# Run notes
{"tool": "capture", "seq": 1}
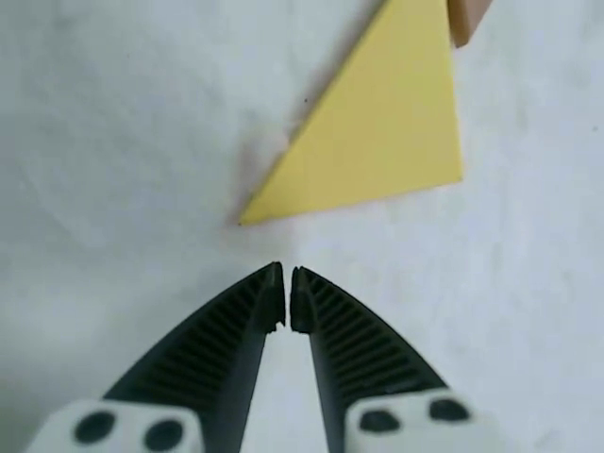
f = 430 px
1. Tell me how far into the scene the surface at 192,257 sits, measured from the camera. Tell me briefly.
14.5 centimetres or so.
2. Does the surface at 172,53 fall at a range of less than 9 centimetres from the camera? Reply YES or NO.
NO.
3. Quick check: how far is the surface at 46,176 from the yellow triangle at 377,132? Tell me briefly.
Straight line: 10.6 centimetres.
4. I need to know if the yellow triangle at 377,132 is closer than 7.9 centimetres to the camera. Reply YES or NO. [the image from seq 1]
NO.
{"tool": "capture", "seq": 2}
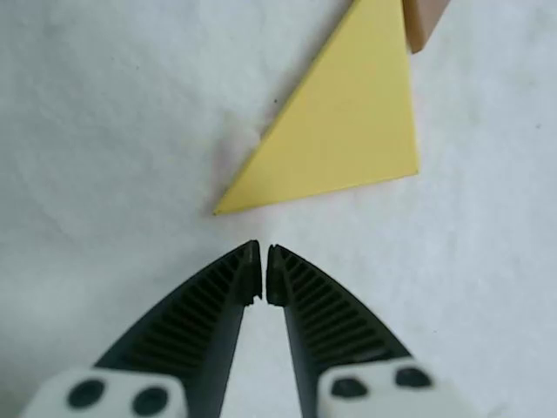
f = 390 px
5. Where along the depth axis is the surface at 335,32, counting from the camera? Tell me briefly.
Estimated at 13.9 centimetres.
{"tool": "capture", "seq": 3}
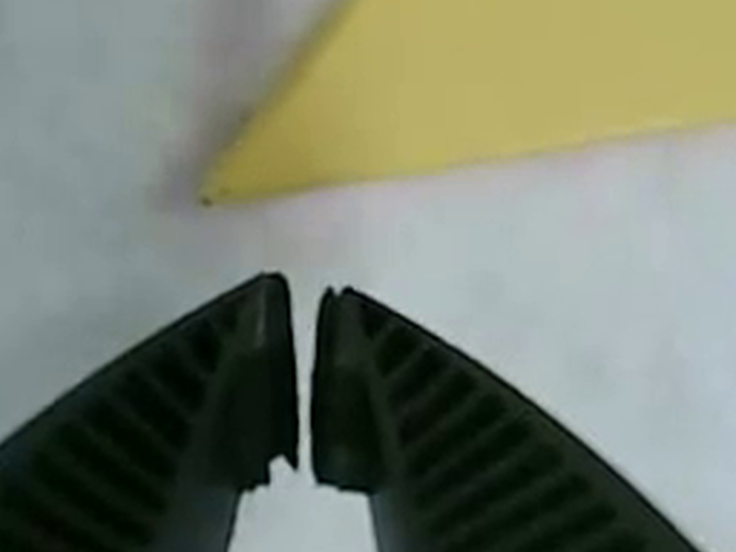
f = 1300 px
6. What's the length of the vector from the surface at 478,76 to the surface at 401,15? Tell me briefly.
1.1 centimetres
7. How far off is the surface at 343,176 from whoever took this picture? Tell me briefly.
The depth is 14.1 centimetres.
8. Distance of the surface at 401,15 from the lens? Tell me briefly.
It's about 13.7 centimetres away.
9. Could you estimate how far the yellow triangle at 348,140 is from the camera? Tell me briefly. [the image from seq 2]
Close to 14.2 centimetres.
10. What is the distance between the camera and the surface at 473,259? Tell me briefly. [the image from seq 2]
16.1 centimetres.
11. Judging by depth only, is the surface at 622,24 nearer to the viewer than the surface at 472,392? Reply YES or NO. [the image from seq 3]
NO.
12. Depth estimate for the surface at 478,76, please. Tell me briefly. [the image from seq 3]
I'd estimate 14.0 centimetres.
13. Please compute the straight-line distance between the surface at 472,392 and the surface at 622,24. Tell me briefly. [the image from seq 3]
I get 5.0 centimetres.
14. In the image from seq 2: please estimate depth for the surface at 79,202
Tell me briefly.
It's roughly 13.8 centimetres from the lens.
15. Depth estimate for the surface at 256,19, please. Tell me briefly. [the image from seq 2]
The surface at 256,19 sits about 13.6 centimetres away.
